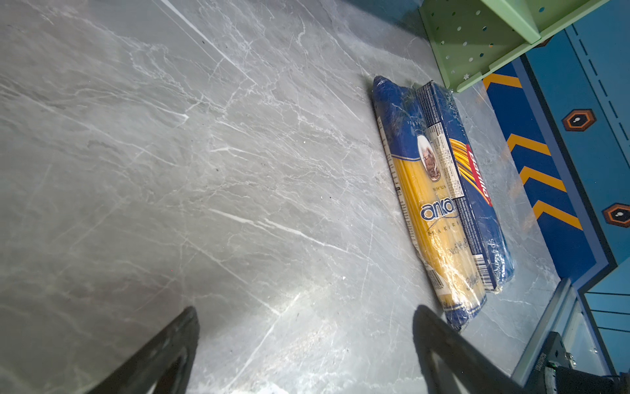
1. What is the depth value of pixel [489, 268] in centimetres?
27.2 centimeters
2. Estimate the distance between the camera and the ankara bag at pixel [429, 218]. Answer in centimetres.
24.5 centimeters
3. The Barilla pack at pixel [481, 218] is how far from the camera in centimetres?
28.0 centimeters
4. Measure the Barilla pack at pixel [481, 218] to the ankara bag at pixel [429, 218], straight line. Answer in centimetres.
9.2 centimeters
